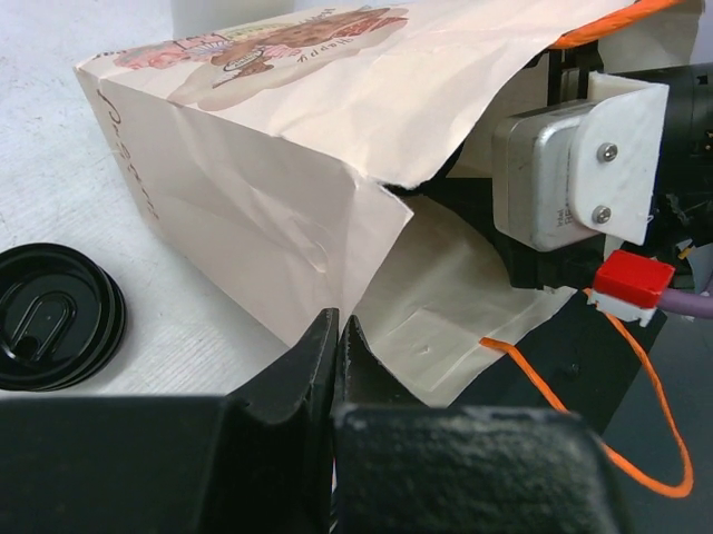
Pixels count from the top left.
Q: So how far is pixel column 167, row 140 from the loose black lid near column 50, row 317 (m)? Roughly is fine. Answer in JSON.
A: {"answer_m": 0.16}
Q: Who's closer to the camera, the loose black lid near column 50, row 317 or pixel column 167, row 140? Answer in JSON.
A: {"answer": "pixel column 167, row 140"}
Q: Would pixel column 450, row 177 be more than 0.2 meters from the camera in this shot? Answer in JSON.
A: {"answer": true}
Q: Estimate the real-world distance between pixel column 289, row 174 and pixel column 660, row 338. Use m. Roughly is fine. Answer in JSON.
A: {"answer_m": 0.48}
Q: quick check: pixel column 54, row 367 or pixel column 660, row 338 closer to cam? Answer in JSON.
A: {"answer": "pixel column 54, row 367"}
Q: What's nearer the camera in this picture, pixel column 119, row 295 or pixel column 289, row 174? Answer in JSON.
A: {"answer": "pixel column 289, row 174"}
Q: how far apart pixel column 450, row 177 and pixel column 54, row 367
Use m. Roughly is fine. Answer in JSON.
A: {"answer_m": 0.27}
